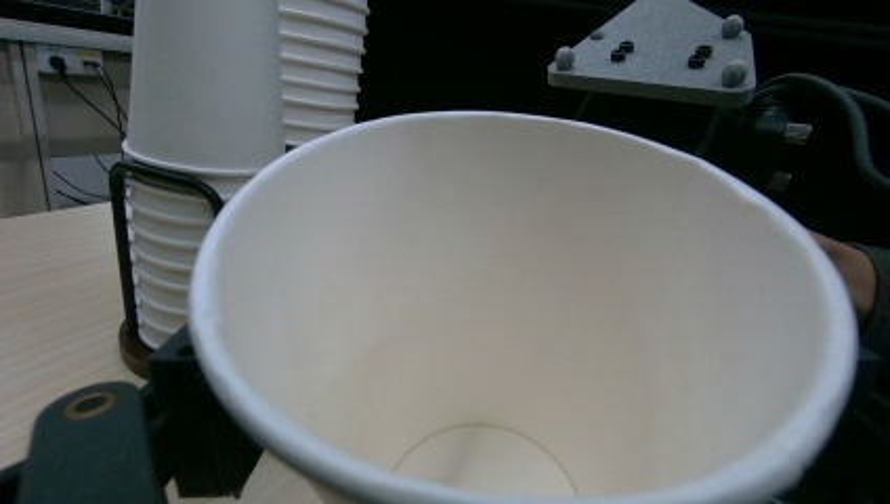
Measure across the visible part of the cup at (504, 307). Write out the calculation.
Physical span ≈ 9.2 cm
Edges: (189, 307), (849, 307)
Apparent span = 849 - 189 = 660 px
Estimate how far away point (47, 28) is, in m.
1.288
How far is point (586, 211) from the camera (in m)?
0.130
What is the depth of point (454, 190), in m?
0.138
